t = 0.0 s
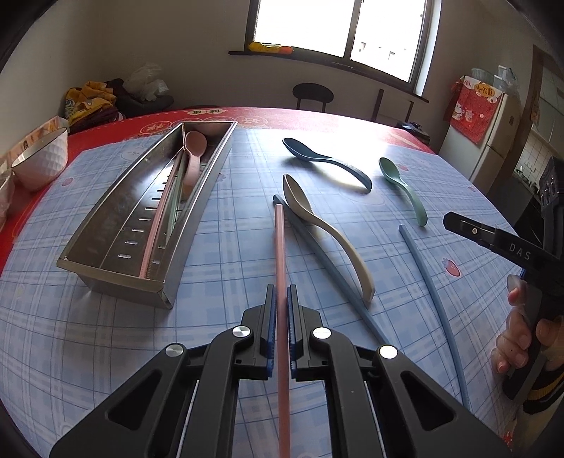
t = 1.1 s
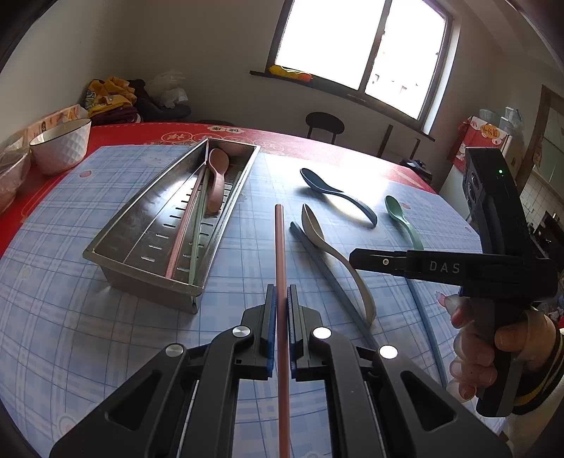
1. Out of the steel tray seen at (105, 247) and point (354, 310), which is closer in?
the steel tray seen at (105, 247)
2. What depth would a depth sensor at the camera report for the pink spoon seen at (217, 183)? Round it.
0.25 m
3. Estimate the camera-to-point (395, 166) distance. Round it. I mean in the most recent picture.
0.68 m
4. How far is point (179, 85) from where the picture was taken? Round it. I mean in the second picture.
0.83 m
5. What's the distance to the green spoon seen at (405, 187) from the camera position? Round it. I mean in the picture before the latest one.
0.27 m
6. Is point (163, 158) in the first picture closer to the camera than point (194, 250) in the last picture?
nope
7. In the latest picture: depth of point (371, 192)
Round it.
0.41 m
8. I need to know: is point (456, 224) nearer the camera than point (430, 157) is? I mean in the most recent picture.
yep
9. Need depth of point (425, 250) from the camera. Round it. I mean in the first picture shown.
0.21 m
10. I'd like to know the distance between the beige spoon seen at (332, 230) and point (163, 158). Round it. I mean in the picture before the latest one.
0.24 m
